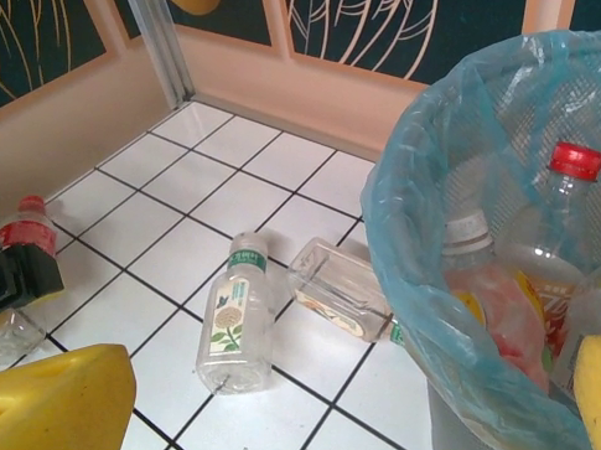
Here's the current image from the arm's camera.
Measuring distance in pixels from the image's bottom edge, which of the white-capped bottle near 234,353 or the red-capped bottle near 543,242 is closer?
the white-capped bottle
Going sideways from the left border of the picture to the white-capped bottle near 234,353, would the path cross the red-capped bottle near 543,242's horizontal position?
no
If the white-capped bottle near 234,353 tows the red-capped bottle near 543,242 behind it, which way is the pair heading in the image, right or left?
left
